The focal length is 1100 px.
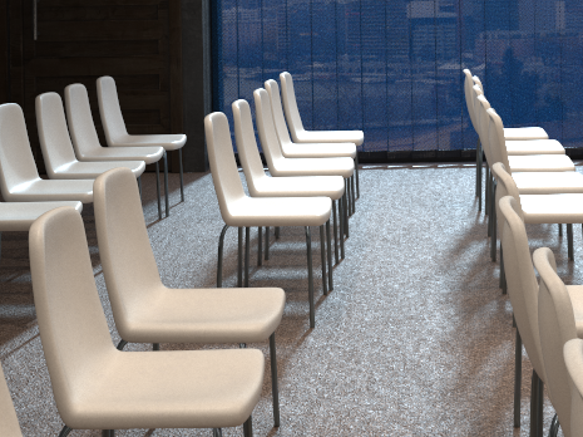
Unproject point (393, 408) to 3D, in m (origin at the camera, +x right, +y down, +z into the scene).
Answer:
(0.36, 0.64, 4.03)

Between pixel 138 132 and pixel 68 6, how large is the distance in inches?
46.2

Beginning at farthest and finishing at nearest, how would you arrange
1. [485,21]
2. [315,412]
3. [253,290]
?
[485,21] > [315,412] > [253,290]

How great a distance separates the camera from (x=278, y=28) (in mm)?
9048

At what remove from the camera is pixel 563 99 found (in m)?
8.86

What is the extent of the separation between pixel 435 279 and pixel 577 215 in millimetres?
1069

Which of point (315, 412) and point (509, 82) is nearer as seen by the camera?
point (315, 412)

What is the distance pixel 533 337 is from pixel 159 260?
3.80 metres

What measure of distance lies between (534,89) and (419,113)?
974 millimetres

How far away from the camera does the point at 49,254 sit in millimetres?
2957

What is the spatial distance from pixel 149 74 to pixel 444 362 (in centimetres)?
521

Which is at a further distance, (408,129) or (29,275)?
(408,129)

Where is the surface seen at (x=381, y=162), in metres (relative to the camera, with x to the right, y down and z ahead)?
(0.75, -0.46, 9.27)

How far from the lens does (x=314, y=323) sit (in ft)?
16.3

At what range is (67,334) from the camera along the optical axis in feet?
9.91

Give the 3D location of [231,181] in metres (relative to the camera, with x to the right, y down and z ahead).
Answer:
(-0.28, -0.18, 5.28)

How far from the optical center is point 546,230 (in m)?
6.59

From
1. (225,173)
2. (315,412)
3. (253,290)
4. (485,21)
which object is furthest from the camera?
(485,21)

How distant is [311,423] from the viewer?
3939 mm

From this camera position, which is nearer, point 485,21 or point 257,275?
point 257,275

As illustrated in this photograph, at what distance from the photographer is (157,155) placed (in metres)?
6.99

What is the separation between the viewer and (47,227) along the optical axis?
289 cm

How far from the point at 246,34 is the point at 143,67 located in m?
0.87
